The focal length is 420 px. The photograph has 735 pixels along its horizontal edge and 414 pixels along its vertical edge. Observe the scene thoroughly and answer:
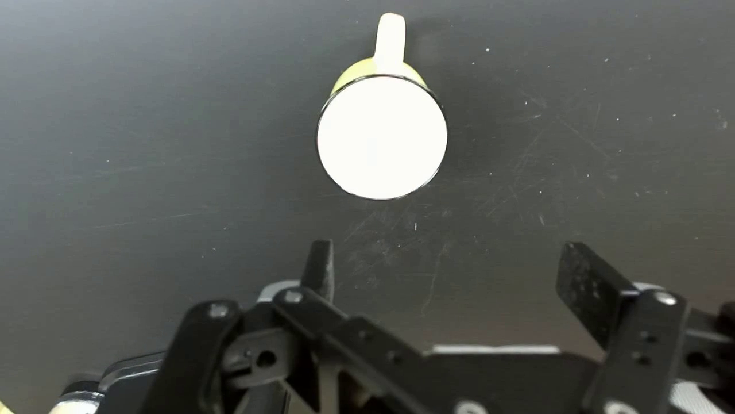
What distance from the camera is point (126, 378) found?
52.8cm

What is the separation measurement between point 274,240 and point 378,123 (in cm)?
21.4

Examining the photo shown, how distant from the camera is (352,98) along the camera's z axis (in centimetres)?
26.9

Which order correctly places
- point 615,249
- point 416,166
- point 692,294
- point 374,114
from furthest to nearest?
1. point 692,294
2. point 615,249
3. point 416,166
4. point 374,114

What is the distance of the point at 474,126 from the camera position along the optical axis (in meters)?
0.383

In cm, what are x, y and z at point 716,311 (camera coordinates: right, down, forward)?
(41.7, 12.3, 50.8)

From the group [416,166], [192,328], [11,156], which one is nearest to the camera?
[192,328]

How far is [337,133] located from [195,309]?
19.1 cm

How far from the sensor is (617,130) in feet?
1.269

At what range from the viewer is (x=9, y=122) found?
0.375m

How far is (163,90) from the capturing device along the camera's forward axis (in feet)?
1.189

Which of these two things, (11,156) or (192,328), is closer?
(192,328)

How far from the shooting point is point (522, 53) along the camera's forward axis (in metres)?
0.350

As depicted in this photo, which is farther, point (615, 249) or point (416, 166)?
point (615, 249)

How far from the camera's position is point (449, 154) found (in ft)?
1.301

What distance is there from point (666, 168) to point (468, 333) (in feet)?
0.917

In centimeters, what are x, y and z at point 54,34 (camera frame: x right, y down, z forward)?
(-25.2, -14.0, 33.7)

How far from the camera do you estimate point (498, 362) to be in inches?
3.65

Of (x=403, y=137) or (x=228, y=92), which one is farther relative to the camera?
(x=228, y=92)

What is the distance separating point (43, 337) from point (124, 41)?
0.395 meters

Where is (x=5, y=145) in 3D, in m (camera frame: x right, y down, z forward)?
(-0.334, -0.058, 0.386)

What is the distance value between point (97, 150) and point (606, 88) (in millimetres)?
461

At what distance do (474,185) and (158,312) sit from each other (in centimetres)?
38.9
